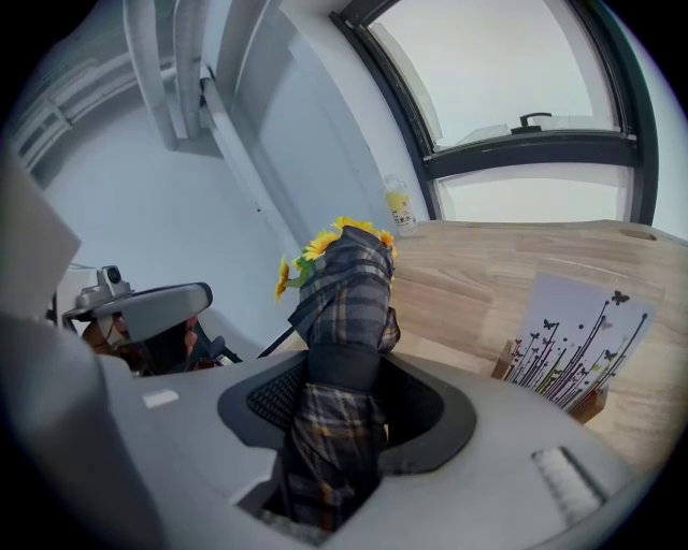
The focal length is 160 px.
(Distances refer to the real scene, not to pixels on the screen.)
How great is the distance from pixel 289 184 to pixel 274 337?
1339mm

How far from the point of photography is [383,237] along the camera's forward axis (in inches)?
7.30

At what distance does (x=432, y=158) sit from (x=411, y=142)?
110 mm

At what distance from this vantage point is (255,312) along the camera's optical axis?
1.301 metres

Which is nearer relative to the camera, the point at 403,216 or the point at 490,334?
the point at 490,334

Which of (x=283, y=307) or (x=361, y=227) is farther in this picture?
(x=283, y=307)

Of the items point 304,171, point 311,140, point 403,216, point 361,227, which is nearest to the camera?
point 361,227

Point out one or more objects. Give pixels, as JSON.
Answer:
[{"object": "small card", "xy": [576, 345]}]

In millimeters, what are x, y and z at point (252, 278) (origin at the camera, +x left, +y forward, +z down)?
(796, 1272, 58)

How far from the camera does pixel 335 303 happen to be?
0.324 feet

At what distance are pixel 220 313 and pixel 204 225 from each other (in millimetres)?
719

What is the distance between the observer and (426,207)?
0.667 meters

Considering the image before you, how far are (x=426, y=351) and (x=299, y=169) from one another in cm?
92.1

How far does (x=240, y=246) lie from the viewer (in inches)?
47.11

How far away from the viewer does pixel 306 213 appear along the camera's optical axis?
97.8 cm

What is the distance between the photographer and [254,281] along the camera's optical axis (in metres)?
1.285

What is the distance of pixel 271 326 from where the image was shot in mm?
1405

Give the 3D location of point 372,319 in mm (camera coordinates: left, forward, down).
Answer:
(-17, 95, 29)
